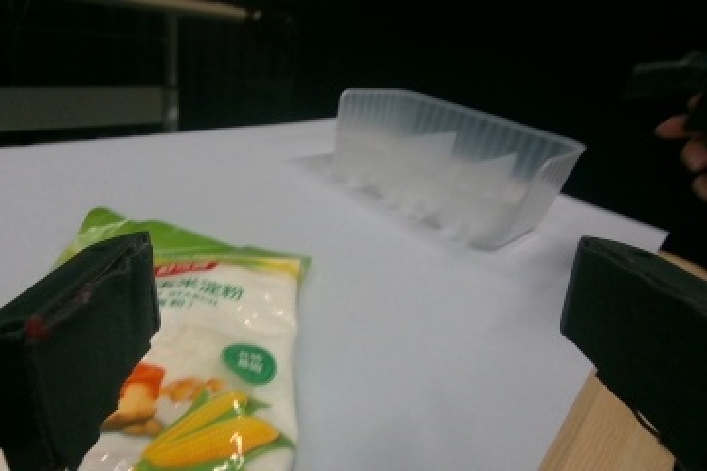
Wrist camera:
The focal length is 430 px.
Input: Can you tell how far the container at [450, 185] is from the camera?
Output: 38.9 centimeters
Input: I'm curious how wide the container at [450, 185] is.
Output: 23.4 centimeters
